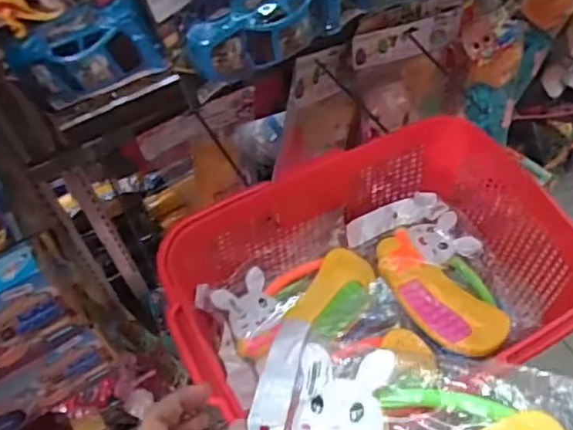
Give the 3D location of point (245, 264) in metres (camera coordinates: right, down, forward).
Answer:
(-0.047, 0.059, 0.717)

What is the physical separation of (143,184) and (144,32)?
3.064ft

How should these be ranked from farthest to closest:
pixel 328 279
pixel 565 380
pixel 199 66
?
1. pixel 328 279
2. pixel 199 66
3. pixel 565 380

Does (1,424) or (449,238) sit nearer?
(449,238)

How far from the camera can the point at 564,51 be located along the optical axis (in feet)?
4.300

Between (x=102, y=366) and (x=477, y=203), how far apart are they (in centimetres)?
54.9

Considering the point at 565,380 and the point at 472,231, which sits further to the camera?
the point at 472,231

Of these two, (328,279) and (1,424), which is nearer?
(328,279)

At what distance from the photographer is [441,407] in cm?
39.7

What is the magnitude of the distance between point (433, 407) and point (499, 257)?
0.368 metres

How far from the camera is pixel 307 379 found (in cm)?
42.5

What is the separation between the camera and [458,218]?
2.503 ft

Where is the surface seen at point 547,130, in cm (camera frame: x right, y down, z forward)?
(64.3, -20.5, 154.3)

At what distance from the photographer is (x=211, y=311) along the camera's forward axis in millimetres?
713

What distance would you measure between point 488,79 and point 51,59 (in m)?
0.715

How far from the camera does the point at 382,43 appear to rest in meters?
0.966

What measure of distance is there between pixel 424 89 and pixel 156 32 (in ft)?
1.830

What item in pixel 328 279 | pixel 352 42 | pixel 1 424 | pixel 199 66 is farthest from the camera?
pixel 352 42

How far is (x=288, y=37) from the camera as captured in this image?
608 millimetres

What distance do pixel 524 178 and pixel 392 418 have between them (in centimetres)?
35.2

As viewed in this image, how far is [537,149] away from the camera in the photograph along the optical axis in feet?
5.077

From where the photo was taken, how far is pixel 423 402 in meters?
0.401

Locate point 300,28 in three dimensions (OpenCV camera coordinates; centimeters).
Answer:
(1.4, -17.7, 61.1)
